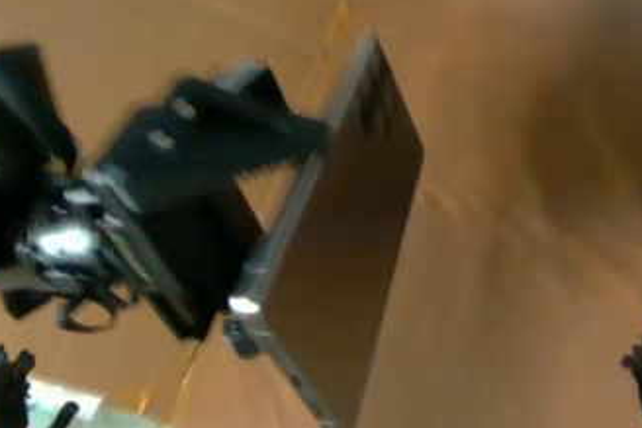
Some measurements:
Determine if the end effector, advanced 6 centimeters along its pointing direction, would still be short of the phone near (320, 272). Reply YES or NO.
YES
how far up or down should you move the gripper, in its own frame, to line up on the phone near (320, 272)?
down: 5.6 centimeters
